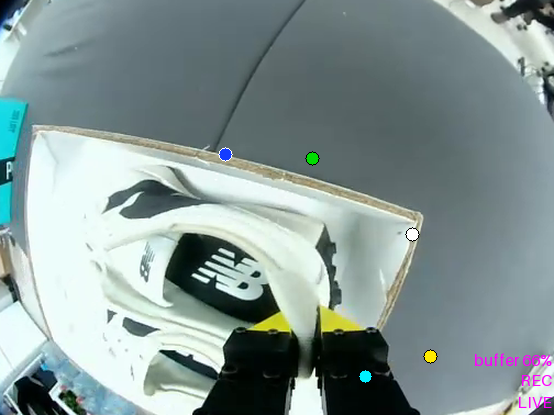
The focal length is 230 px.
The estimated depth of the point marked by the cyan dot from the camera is 6 centimeters.
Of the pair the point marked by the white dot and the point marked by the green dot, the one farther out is the point marked by the green dot.
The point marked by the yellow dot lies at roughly 23 centimeters from the camera.
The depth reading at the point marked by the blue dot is 22 centimeters.
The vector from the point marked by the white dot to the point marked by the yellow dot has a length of 27 centimeters.
